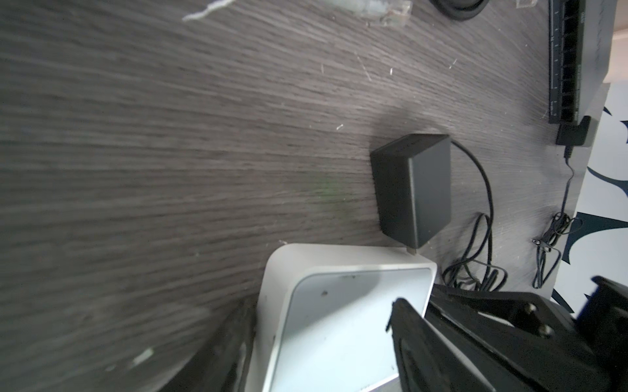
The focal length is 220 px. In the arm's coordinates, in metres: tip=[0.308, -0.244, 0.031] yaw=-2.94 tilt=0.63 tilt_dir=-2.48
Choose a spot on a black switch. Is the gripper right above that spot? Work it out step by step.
Black switch: pixel (566, 61)
Where the gripper would land: (319, 314)
Error right in the picture ≈ 0.294 m
Error up in the picture ≈ 0.141 m
Picture right, in the arm's axes = (cos(yaw), sin(yaw)) = (cos(-2.94), sin(-2.94)) = (-0.980, -0.200)
Picture up, in the arm's axes = (-sin(yaw), cos(yaw)) = (0.200, -0.980)
Move = error right × picture right + error up × picture up = 0.294 × (-0.980, -0.200) + 0.141 × (0.200, -0.980) = (-0.260, -0.197) m
Target = tip + move = (0.308, -0.244) + (-0.260, -0.197) = (0.048, -0.441) m
Length of the move = √((-0.260)² + (-0.197)²) = 0.326 m
Lined up (within 0.02 m)? 0.326 ≥ 0.02, so no
